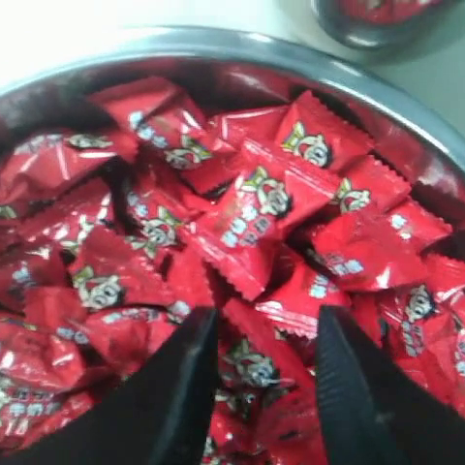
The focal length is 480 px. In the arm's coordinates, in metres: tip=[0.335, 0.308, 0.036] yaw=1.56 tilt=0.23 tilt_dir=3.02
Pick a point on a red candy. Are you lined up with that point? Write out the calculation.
Red candy: pixel (312, 133)
Where the gripper would land: (266, 317)
Gap right in the image ~ 0.013 m
Gap up in the image ~ 0.052 m
Image right, in the arm's axes = (cos(yaw), sin(yaw)) = (cos(1.56), sin(1.56)) = (0.011, 1.000)
Image up, in the arm's axes = (-sin(yaw), cos(yaw)) = (-1.000, 0.011)
Move = gap right * image right + gap up * image up = 0.013 * (0.011, 1.000) + 0.052 * (-1.000, 0.011) = (-0.052, 0.014) m
New position = tip + move = (0.335, 0.308) + (-0.052, 0.014) = (0.283, 0.322) m
Distance to move = sqrt((-0.052)**2 + 0.014**2) = 0.054 m
Lined up (within 0.02 m)? 0.054 >= 0.02, so no
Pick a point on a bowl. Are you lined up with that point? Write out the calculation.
Bowl: pixel (230, 68)
Where the gripper would land: (266, 317)
Gap right in the image ~ -0.011 m
Gap up in the image ~ 0.069 m
Image right, in the arm's axes = (cos(yaw), sin(yaw)) = (cos(1.56), sin(1.56)) = (0.011, 1.000)
Image up, in the arm's axes = (-sin(yaw), cos(yaw)) = (-1.000, 0.011)
Move = gap right * image right + gap up * image up = -0.011 * (0.011, 1.000) + 0.069 * (-1.000, 0.011) = (-0.069, -0.010) m
New position = tip + move = (0.335, 0.308) + (-0.069, -0.010) = (0.266, 0.298) m
Distance to move = sqrt((-0.069)**2 + (-0.010)**2) = 0.070 m
Lined up (within 0.02 m)? 0.070 >= 0.02, so no
